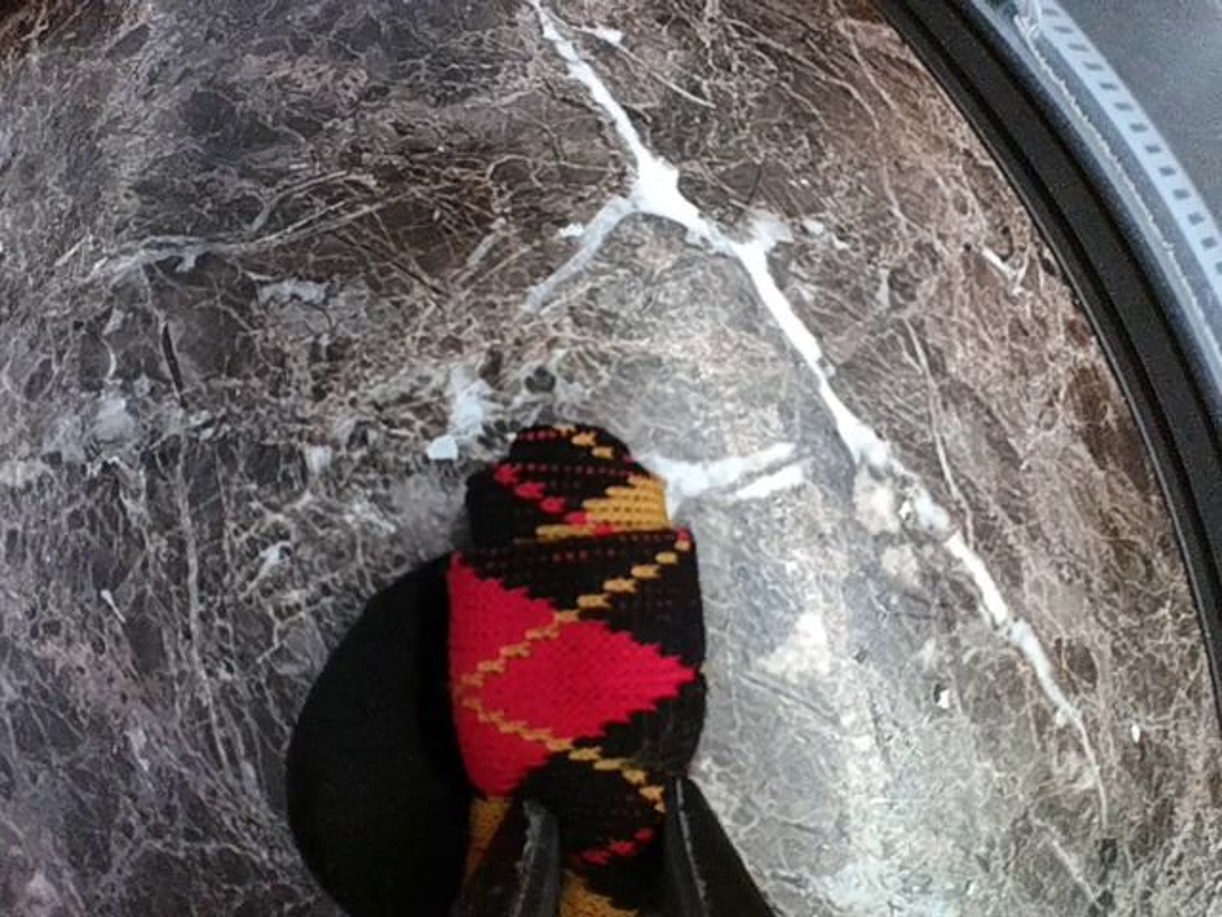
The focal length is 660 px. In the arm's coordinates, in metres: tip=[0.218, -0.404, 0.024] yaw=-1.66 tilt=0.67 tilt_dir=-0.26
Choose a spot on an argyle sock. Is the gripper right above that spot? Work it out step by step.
Argyle sock: at (575, 591)
Going straight down, the gripper lands at: (598, 782)
Offset right in the picture ≈ -0.007 m
Offset up in the picture ≈ 0.035 m
Picture right, in the arm's axes = (cos(yaw), sin(yaw)) = (cos(-1.66), sin(-1.66)) = (-0.089, -0.996)
Picture up, in the arm's axes = (-sin(yaw), cos(yaw)) = (0.996, -0.089)
Move = offset right × picture right + offset up × picture up = -0.007 × (-0.089, -0.996) + 0.035 × (0.996, -0.089) = (0.035, 0.004) m
New position = tip + move = (0.218, -0.404) + (0.035, 0.004) = (0.253, -0.400) m
Length of the move = √(0.035² + 0.004²) = 0.035 m
Lined up (within 0.02 m)? 0.035 ≥ 0.02, so no
